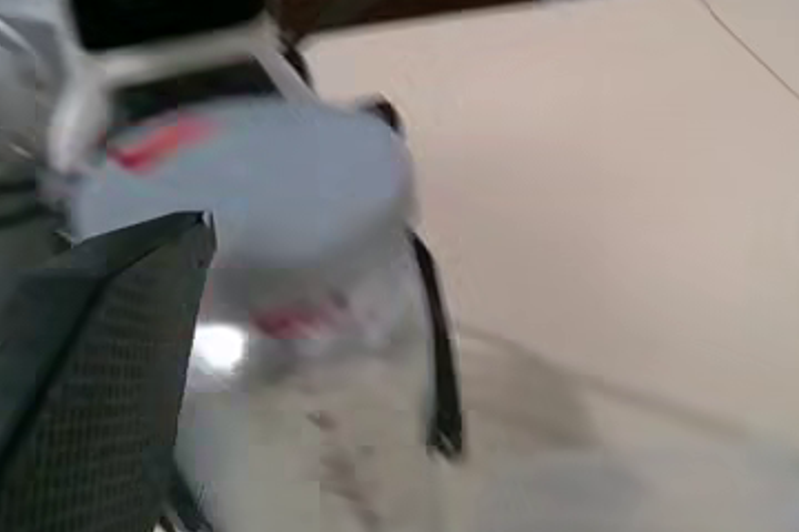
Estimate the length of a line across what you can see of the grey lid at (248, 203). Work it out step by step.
Real span ≈ 4.9 cm
Edges: (74, 203), (411, 203)
Apparent span = 411 - 74 = 337 px
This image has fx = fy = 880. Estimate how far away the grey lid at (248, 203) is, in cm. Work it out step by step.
Depth = focal length · real span / apparent span = 880 · 4.9 / 337 = 12.8 cm
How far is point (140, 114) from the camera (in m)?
0.191
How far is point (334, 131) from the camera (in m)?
0.142
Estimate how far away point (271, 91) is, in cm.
19.8
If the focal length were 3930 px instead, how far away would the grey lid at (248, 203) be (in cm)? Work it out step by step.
Depth = focal length · real span / apparent span = 3930 · 4.9 / 337 = 57.1 cm
